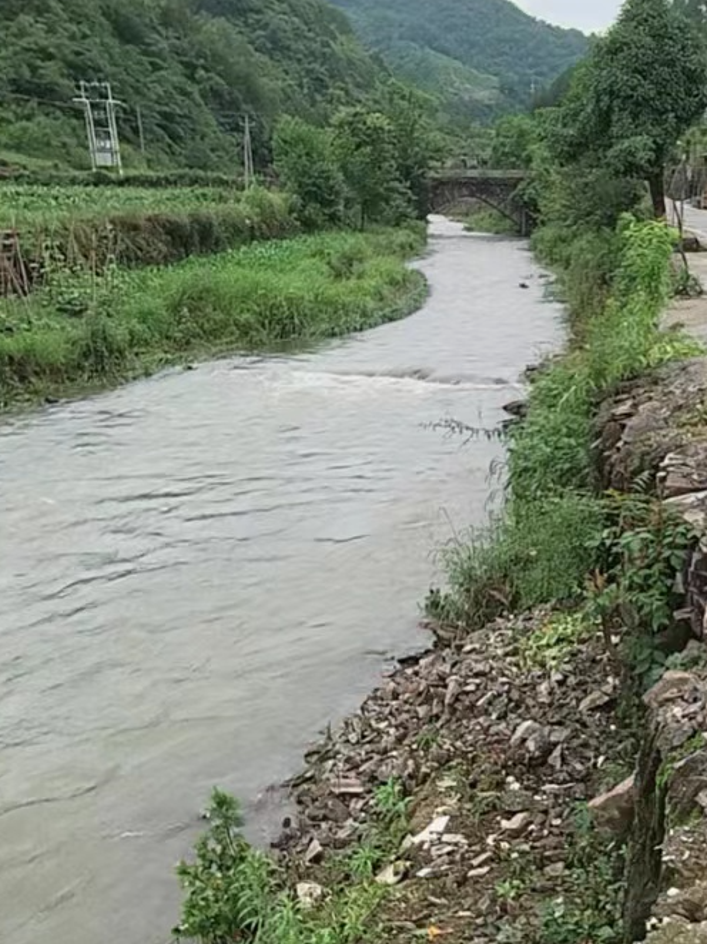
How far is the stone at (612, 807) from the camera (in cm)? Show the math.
Opposite edges: (591, 820), (637, 791)
True size ≈ 19.2 cm
Size in pixels = √((637 − 591)² + (820 − 791)²) = 54 px
Focal length ≈ 1030 px
Depth = focal length × true size ÷ size in pixels = 1030 × 19.2 ÷ 54 = 366.2 cm
